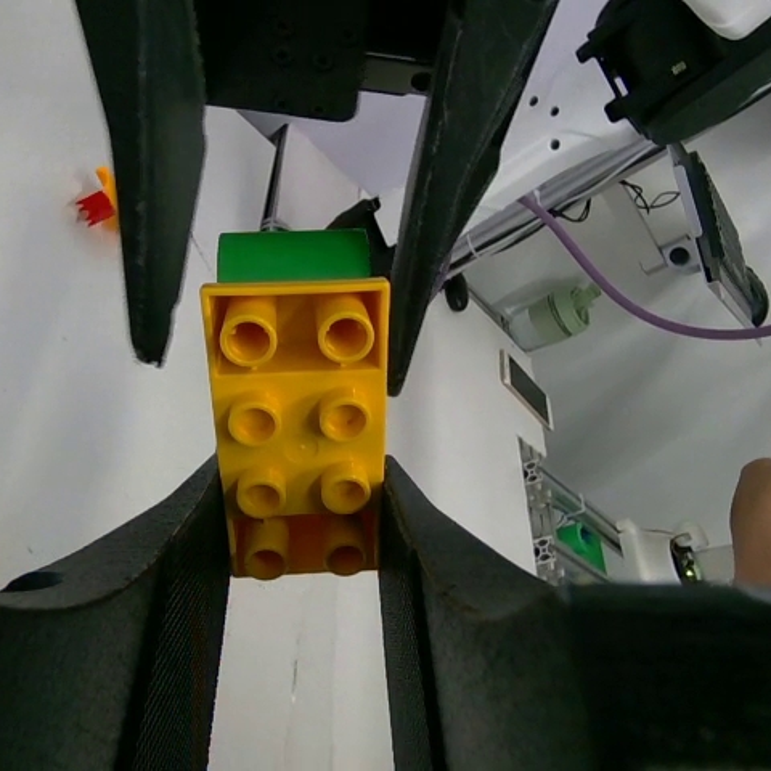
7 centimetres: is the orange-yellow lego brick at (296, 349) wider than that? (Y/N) N
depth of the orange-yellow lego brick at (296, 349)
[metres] I'd say 0.111 metres.
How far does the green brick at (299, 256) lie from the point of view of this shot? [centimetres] I'd estimate 12.6 centimetres.
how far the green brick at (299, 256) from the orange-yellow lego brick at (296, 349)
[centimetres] Roughly 2.4 centimetres in a straight line.
